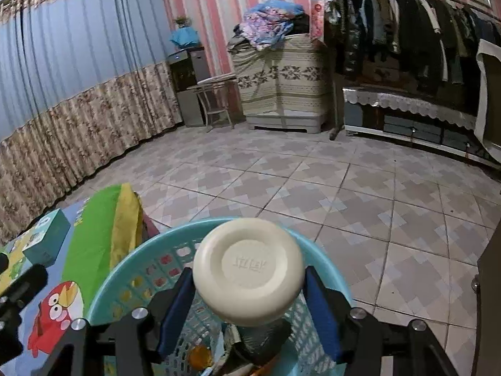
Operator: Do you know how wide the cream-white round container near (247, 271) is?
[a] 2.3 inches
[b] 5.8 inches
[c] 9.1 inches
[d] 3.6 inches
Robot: a
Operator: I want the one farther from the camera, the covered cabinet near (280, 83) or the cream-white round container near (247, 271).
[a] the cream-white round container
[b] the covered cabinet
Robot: b
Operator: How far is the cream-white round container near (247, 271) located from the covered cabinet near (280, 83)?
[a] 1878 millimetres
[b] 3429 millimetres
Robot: a
